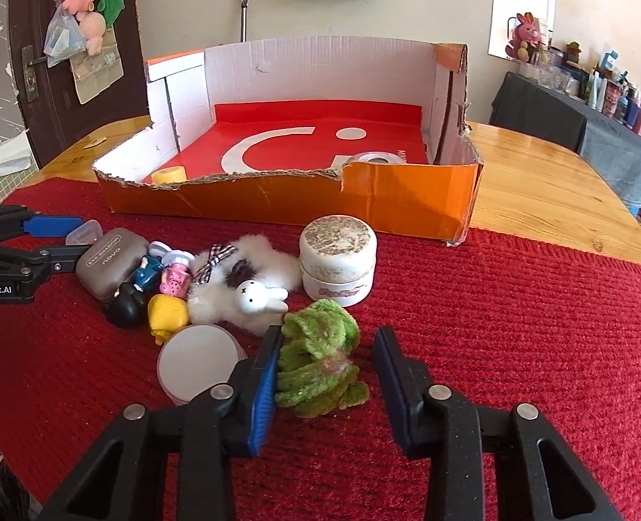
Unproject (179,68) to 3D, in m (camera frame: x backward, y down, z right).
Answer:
(-0.244, -0.203, -0.152)

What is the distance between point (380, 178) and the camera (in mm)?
134

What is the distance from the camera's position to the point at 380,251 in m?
0.166

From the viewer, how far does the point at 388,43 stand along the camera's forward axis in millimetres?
249

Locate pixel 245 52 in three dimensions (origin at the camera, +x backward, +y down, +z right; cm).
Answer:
(-27.9, -24.1, -8.9)

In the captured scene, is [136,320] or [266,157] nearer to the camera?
[136,320]

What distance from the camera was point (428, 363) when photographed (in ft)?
0.382

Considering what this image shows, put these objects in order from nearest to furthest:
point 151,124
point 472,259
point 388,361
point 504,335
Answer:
point 388,361, point 504,335, point 472,259, point 151,124

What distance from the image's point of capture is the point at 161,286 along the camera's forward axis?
5.20 inches

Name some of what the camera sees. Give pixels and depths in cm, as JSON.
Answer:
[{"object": "white plush", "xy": [253, 284], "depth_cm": 12.4}, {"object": "green fuzzy toy", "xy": [319, 362], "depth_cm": 9.7}, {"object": "round white disc", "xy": [200, 362], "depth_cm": 10.8}, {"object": "cream jar", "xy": [337, 260], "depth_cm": 12.0}]

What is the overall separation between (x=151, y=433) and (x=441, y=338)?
0.118 meters

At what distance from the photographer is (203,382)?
4.01 inches

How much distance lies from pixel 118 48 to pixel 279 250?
1.671 meters

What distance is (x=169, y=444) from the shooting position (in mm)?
61

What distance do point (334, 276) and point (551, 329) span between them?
0.389 feet

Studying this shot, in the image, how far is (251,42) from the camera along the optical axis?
0.891 feet

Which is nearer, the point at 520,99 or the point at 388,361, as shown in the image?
the point at 388,361

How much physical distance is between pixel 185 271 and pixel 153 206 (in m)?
0.080
